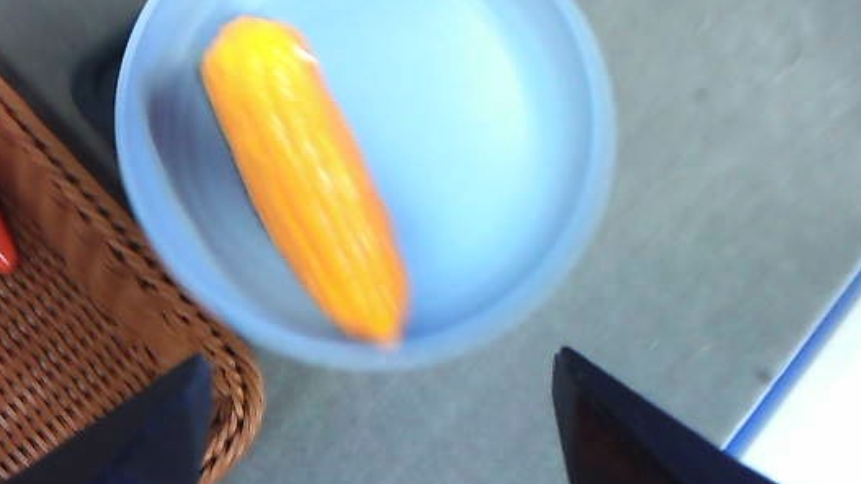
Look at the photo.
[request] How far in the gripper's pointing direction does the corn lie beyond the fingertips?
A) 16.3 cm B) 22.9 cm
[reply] A
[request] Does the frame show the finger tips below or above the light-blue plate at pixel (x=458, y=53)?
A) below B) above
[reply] A
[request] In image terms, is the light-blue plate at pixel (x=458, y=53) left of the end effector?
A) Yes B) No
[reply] B
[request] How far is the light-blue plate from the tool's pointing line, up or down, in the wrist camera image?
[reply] 0.9 cm up
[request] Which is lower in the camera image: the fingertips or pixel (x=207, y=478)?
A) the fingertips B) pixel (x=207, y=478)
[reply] B
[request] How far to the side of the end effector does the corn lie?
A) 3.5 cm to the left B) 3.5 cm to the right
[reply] A
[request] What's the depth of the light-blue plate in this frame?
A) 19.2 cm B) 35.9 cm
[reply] B
